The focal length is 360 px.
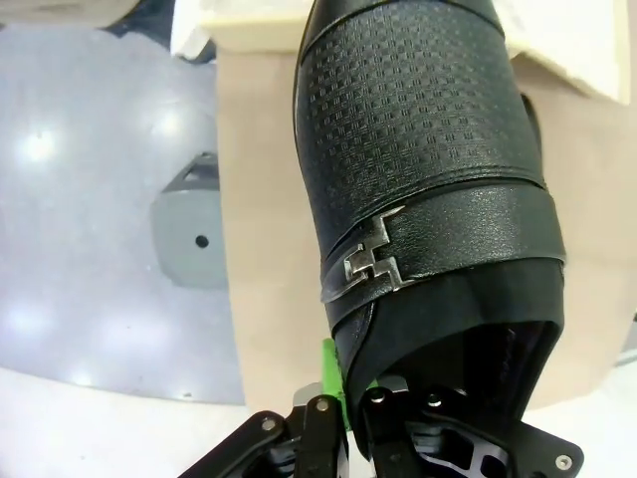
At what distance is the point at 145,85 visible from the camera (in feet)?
3.317

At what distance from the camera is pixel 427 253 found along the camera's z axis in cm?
9.1

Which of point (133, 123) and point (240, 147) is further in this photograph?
point (133, 123)

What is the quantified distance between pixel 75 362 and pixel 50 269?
521mm

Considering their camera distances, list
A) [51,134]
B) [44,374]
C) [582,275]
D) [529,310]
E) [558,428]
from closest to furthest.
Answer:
[529,310]
[582,275]
[558,428]
[51,134]
[44,374]

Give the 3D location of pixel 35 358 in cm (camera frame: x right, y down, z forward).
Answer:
(-157.3, 54.4, 144.1)

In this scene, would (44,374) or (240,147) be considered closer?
(240,147)

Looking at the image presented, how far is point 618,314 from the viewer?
16.07 inches

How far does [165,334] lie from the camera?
137.3 cm

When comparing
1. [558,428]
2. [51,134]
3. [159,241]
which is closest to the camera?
[558,428]

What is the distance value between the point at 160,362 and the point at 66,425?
766 mm

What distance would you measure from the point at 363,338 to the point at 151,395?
1.765m

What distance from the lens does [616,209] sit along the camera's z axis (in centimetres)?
34.6

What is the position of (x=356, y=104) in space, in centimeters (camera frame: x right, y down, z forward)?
(1.0, -4.8, 10.4)

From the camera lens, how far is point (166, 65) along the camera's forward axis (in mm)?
991

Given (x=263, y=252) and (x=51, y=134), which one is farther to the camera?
(x=51, y=134)

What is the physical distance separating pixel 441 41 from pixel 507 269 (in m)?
0.074

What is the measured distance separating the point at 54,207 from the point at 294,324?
1.331m

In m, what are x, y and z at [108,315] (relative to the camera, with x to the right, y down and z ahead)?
(-0.928, 0.242, 1.337)

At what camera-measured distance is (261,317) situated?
0.378m

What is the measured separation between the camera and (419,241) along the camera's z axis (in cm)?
9.2

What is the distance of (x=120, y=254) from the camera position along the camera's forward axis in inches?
48.71

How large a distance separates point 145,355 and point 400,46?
1.625 m
